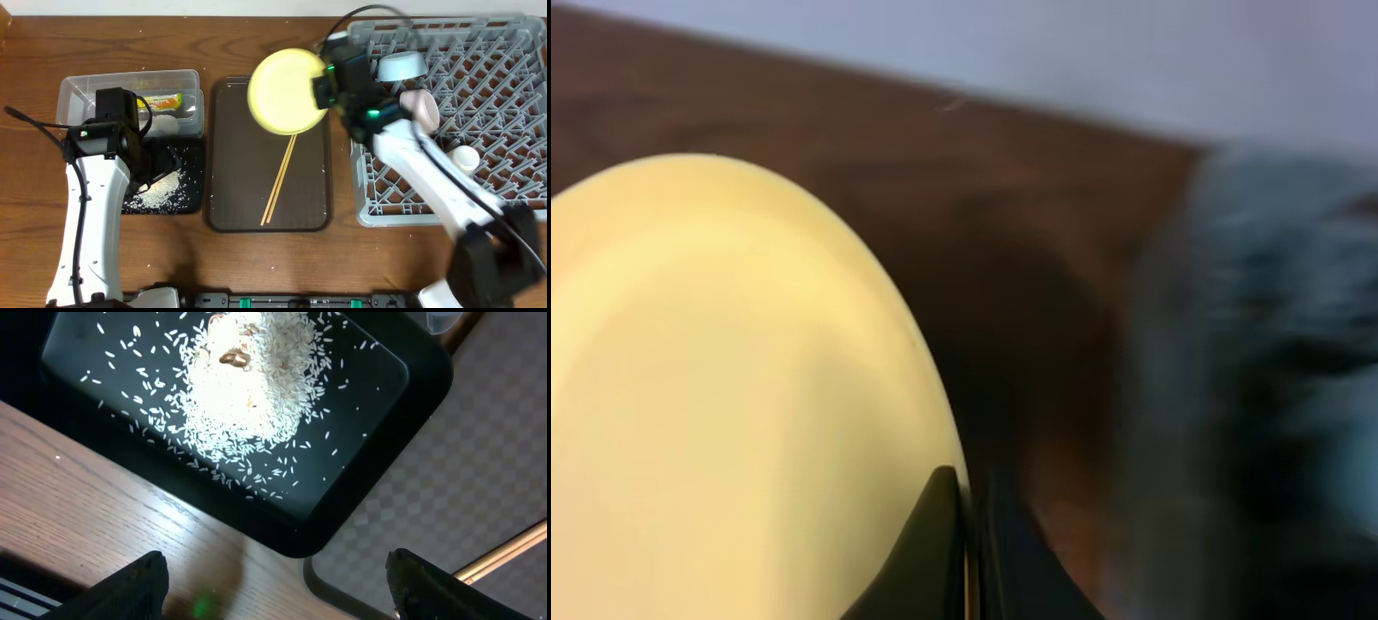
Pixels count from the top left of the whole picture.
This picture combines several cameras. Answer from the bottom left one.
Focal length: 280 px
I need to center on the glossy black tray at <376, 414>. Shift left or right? Right
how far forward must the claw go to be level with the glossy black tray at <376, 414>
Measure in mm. 153 millimetres
